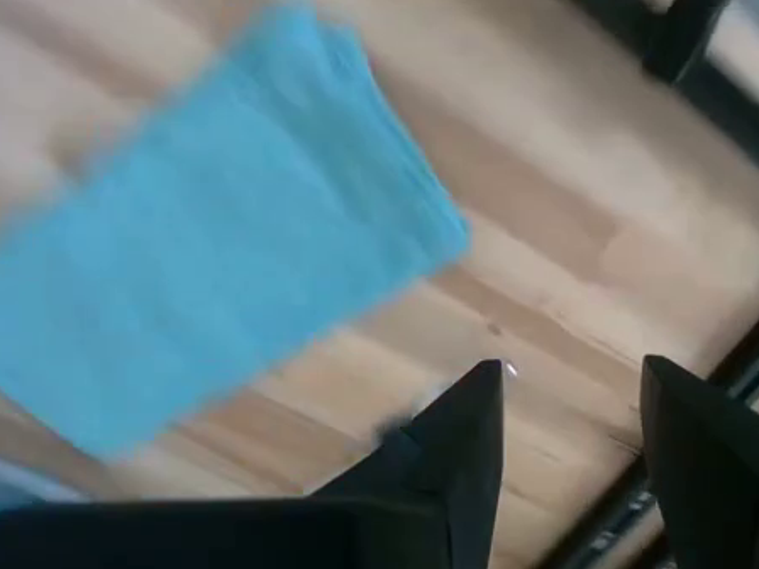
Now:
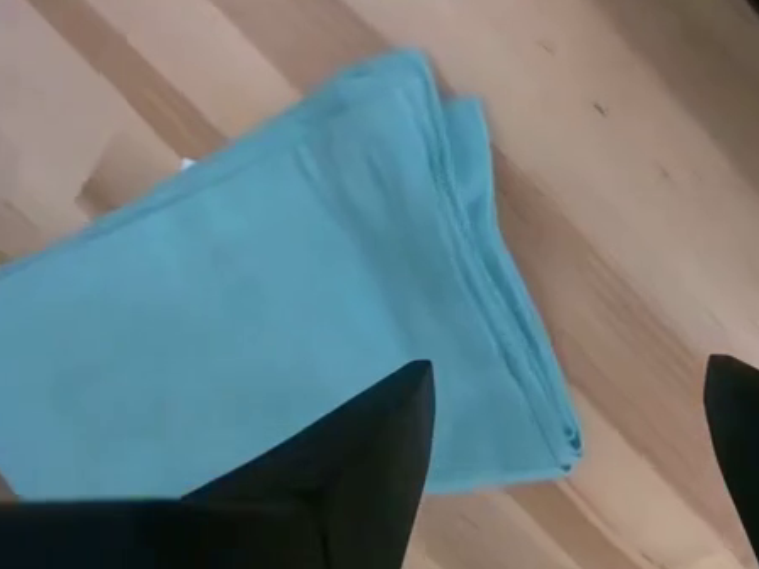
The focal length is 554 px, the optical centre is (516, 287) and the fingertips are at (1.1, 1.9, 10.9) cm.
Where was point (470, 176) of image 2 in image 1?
[357, 67]
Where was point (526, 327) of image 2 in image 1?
[419, 160]
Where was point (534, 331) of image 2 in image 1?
[425, 161]
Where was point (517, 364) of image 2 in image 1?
[424, 188]
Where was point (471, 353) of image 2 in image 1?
[391, 187]
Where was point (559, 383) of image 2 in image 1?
[447, 192]
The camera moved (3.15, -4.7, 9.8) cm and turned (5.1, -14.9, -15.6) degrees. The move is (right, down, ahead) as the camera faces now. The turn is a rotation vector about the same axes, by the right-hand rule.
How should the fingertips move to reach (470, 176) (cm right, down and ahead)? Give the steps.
Match in image 1: (357, 67)
Lens distortion: small
With the camera's turn undone = (357, 67) rotated by (-5.1, 14.9, 15.6) degrees = (560, 113)
Shift in x = 560 - 470 = 90 px
Pixels from centre = 560 - 516 = 44 px
Depth = (focal length × move right - pixels from centre × move ahead) / shift = (554 × 3.15 - 44 × 9.8) / 90 = (1745.1 - 431.2) / 90 = 1313.9 / 90 = 14.6 cm
Right of the camera = (x - centre x) × depth / focal length = (470 - 516) × 14.6 / 554 = -1.2 cm
Down from the camera = (y - centre y) × depth / focal length = (176 - 287) × 14.6 / 554 = -2.9 cm
Offset = (right, down, depth) - fingertips = (-1.2, -2.9, 14.6) - (1.1, 1.9, 10.9) = (-2.3, -4.8, 3.7) cm
Would the fingertips close on that exact spot? no
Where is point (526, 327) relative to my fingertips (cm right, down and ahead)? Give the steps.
Match in image 1: (419, 160)
Lens distortion: small
With the camera's turn undone = (419, 160) rotated by (-5.1, 14.9, 15.6) degrees = (593, 210)
Shift in y = 210 - 327 = -117 px
Pixels from centre = 210 - 287 = -77 px
Depth = (focal length × move down - pixels from centre × move ahead) / shift = (554 × (-4.7) - (-77) × 9.8) / (-117) = (-2603.8 - (-754.6)) / (-117) = -1849.2 / (-117) = 15.8 cm
Right of the camera = (x - centre x) × depth / focal length = (526 - 516) × 15.8 / 554 = 0.3 cm
Down from the camera = (y - centre y) × depth / focal length = (327 - 287) × 15.8 / 554 = 1.1 cm
Offset = (right, down, depth) - fingertips = (0.3, 1.1, 15.8) - (1.1, 1.9, 10.9) = (-0.8, -0.8, 4.9) cm
Would the fingertips close on that exact spot? no
